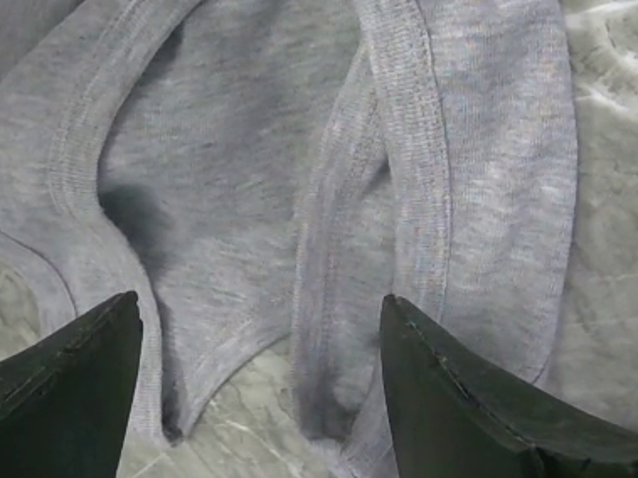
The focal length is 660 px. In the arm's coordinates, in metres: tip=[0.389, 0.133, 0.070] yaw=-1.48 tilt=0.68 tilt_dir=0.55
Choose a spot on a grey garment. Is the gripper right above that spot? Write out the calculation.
Grey garment: at (236, 74)
Going straight down, the gripper lands at: (324, 247)
Offset right in the image ≈ -0.024 m
Offset up in the image ≈ 0.050 m
Image right, in the arm's axes = (cos(yaw), sin(yaw)) = (cos(-1.48), sin(-1.48)) = (0.091, -0.996)
Image up, in the arm's axes = (-sin(yaw), cos(yaw)) = (0.996, 0.091)
Move = offset right · image right + offset up · image up = -0.024 · (0.091, -0.996) + 0.050 · (0.996, 0.091) = (0.048, 0.028) m
New position = tip + move = (0.389, 0.133) + (0.048, 0.028) = (0.437, 0.161) m
Distance to move = √(0.048² + 0.028²) = 0.056 m
Lined up (within 0.02 m)? 0.056 ≥ 0.02, so no
